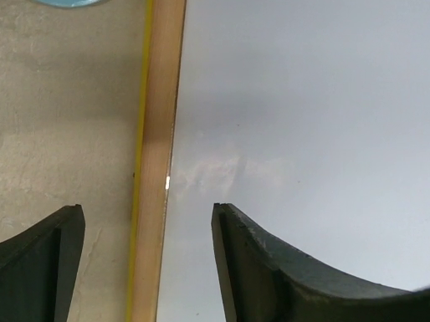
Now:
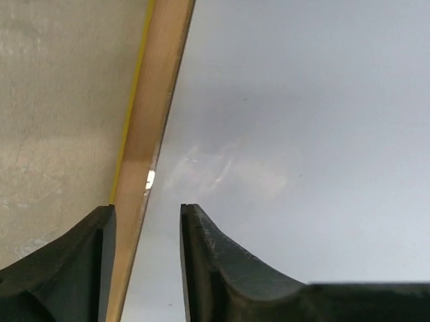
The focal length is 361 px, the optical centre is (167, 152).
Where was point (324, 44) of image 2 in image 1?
[300, 63]
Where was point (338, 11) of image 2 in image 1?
[311, 33]
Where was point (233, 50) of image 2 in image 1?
[218, 72]
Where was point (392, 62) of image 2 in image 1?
[363, 76]
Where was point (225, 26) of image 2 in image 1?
[210, 51]
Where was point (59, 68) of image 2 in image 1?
[58, 95]
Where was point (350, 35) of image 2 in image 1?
[324, 54]
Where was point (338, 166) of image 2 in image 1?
[319, 173]
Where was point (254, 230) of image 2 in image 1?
hidden
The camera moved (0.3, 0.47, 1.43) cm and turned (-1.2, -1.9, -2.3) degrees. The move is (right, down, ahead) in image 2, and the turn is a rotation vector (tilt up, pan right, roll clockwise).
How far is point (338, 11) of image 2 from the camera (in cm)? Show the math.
In image 1: (311, 33)
Lens distortion: small
Without the rotation = (311, 33) rotated by (1.2, 1.9, 2.3) degrees = (331, 29)
Disparity in y = 29 - 11 = 18 px
Pixels from centre = 29 - 152 = -123 px
Depth = (focal length * move down - pixels from centre * move ahead) / disparity = (361 * 0.47 - (-123) * 1.43) / 18 = (169.67 - (-175.89)) / 18 = 345.56 / 18 = 19.2 cm
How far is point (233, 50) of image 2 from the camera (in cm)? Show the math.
In image 1: (218, 72)
Lens distortion: small
Without the rotation = (218, 72) rotated by (1.2, 1.9, 2.3) degrees = (234, 66)
Disparity in y = 66 - 50 = 16 px
Pixels from centre = 66 - 152 = -86 px
Depth = (focal length * move down - pixels from centre * move ahead) / disparity = (361 * 0.47 - (-86) * 1.43) / 16 = (169.67 - (-122.98)) / 16 = 292.65 / 16 = 18.3 cm
